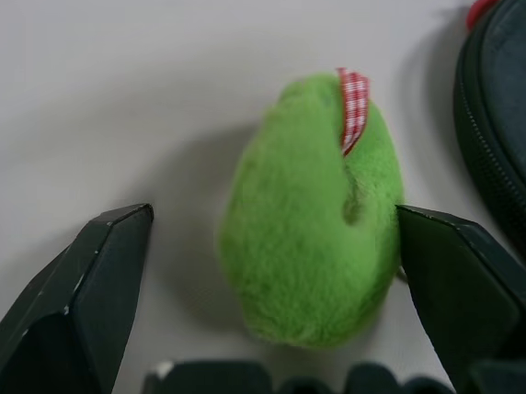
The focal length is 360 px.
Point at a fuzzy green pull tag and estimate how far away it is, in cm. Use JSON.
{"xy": [313, 212], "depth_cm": 7.2}
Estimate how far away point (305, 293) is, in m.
0.072
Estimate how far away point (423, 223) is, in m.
0.085
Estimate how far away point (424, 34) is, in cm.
15.5
